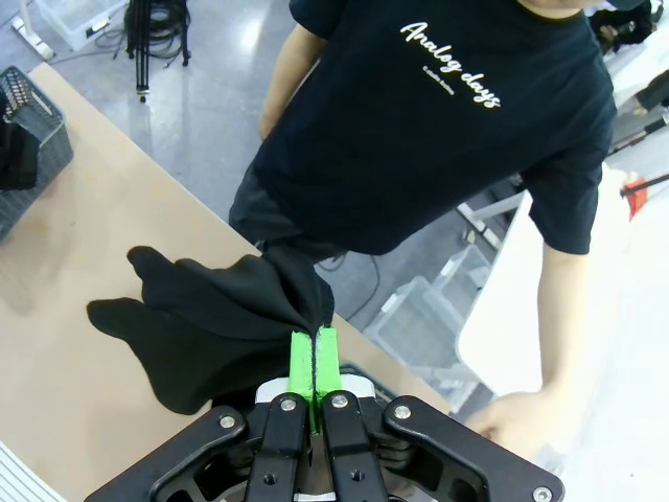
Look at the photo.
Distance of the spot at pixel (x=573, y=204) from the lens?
The spot at pixel (x=573, y=204) appears at a camera distance of 42.4cm.
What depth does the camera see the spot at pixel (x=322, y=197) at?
From where the picture was taken, the spot at pixel (x=322, y=197) is about 67.4cm away.
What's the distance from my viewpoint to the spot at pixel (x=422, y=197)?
Relative to the camera, the spot at pixel (x=422, y=197) sits at a depth of 56.6cm.
